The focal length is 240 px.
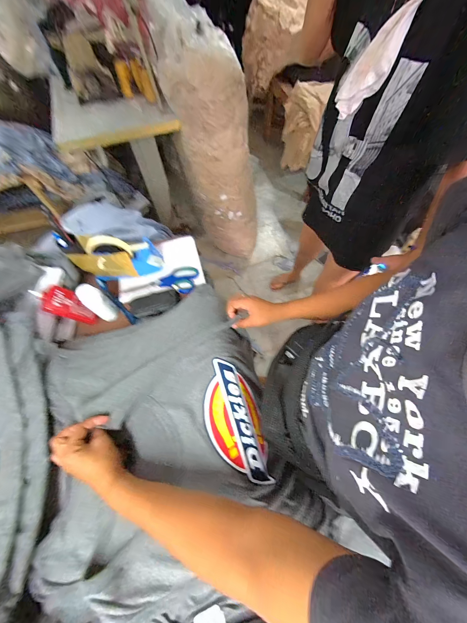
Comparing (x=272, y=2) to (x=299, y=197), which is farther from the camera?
(x=299, y=197)

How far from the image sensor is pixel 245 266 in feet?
5.276

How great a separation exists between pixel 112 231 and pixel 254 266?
0.981m

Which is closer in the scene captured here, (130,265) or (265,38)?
(130,265)

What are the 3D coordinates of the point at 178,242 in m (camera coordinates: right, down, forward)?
(-0.142, -0.176, 0.629)

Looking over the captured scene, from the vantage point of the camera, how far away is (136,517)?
29.3 cm

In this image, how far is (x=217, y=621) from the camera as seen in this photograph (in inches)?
11.90

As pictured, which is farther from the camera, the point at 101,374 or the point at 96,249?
the point at 96,249

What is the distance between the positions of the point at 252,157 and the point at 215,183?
770 mm

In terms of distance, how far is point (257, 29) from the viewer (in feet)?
4.762

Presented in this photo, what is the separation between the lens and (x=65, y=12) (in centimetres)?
95.4

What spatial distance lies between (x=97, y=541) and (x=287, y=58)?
2.226 meters

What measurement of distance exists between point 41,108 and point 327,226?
5.955ft

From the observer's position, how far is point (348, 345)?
252mm

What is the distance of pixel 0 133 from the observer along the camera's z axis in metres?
1.293

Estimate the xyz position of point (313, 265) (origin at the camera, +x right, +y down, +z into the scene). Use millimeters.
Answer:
(543, -300, 1568)

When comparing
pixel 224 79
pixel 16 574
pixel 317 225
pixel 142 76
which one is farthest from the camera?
pixel 142 76

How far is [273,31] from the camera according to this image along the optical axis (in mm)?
1431

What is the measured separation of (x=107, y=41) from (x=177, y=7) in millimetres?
288

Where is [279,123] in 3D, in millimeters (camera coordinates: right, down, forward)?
(366, -1448, 1897)

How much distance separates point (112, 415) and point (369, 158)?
2.546 feet

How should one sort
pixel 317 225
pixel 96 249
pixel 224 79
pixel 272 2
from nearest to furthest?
pixel 96 249
pixel 317 225
pixel 224 79
pixel 272 2

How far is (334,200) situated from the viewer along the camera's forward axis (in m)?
0.698
